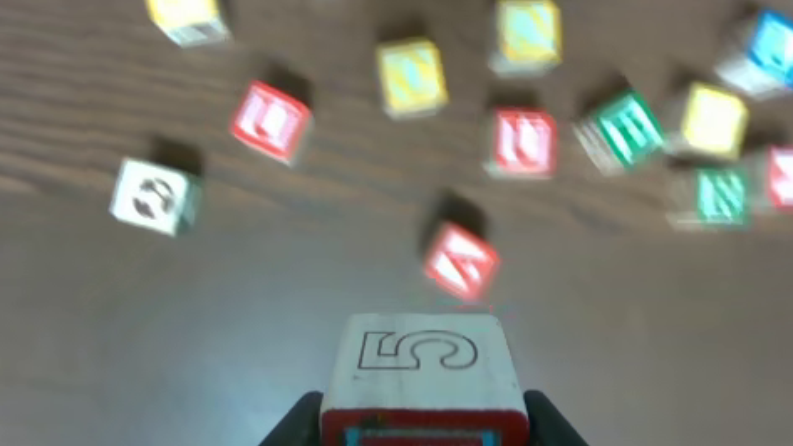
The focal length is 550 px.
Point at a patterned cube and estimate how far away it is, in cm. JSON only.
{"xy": [158, 190], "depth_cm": 27.4}
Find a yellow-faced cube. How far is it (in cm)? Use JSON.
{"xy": [411, 64], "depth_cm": 28.4}
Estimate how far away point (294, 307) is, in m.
0.312
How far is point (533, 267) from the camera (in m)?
0.323
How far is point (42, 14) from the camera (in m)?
0.296
